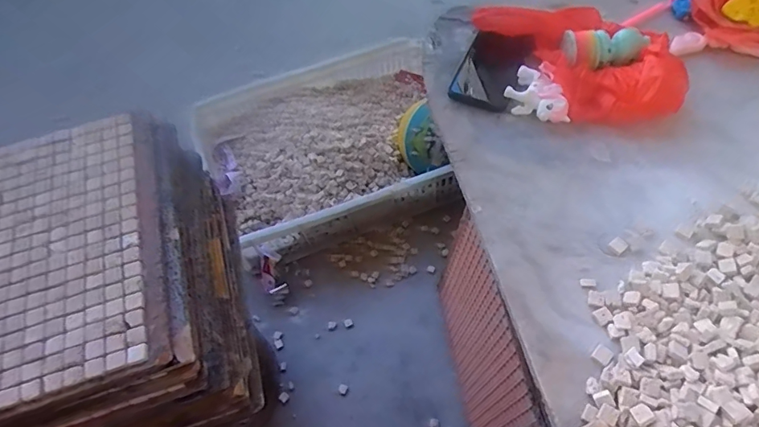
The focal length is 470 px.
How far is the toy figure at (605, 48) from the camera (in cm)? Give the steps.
Endpoints: (560, 46), (650, 42)
Physical size ≈ 11.9 cm
Apparent size = √((650 - 560)² + (46 - 42)²) = 90 px
Depth = focal length · physical size / apparent size = 470 · 11.9 / 90 = 62.1 cm
